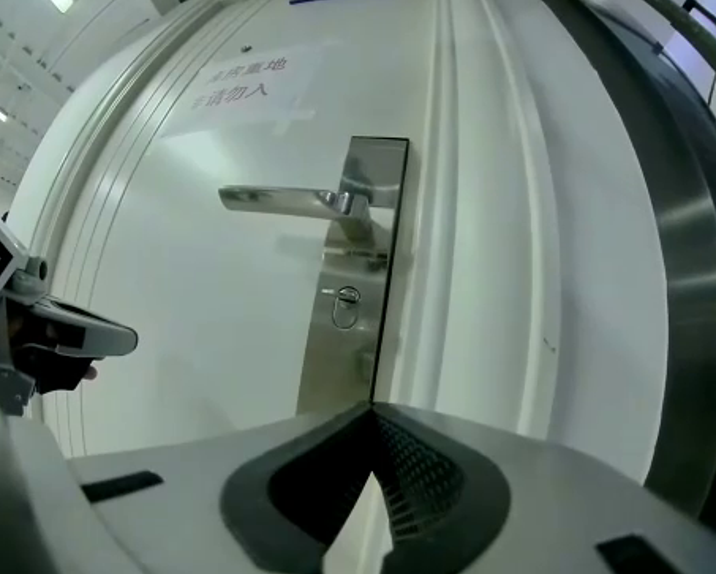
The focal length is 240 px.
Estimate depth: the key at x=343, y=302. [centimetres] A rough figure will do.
23 cm
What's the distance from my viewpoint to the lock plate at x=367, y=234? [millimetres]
234 mm
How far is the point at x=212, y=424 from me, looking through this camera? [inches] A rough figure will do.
9 in
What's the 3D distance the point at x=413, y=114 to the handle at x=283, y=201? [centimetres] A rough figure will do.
23 cm
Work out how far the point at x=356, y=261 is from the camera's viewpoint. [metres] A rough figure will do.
0.24 m
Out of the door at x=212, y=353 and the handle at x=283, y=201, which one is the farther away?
the door
